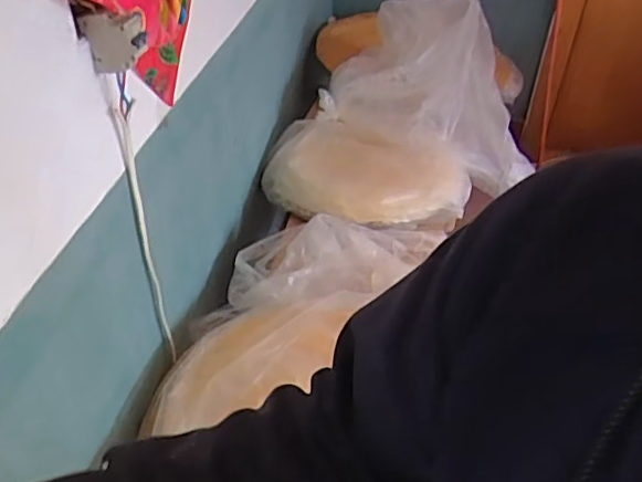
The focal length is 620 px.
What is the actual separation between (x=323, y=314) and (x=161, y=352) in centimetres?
33.2

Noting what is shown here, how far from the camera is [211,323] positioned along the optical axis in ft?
4.371

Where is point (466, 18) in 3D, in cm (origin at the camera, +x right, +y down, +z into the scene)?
(41.7, -63.6, 178.3)

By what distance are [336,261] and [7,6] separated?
886 mm

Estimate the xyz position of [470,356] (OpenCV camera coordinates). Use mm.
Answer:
(68, 52, 283)

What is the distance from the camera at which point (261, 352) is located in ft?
3.709

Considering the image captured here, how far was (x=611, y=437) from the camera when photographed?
0.219 metres

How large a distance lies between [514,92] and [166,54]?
150.8cm

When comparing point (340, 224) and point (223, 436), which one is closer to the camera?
point (223, 436)

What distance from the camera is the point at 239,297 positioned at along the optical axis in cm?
135.8

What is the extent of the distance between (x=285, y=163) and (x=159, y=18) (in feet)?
2.471

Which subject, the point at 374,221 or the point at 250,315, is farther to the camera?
the point at 374,221

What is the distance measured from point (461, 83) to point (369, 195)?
471 millimetres

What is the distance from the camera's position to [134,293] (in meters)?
1.067

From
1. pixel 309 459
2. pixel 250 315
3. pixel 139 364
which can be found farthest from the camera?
pixel 250 315

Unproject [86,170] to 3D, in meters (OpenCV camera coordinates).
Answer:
(-0.323, -0.097, 0.860)

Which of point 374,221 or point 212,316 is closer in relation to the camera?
point 212,316

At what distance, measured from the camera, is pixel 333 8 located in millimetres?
2293

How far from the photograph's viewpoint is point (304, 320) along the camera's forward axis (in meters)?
1.176

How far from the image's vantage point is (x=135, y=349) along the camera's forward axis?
1098mm

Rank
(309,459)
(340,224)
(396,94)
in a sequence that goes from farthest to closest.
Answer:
1. (396,94)
2. (340,224)
3. (309,459)

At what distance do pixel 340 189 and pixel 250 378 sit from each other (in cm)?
63.9

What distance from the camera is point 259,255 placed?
146.4cm
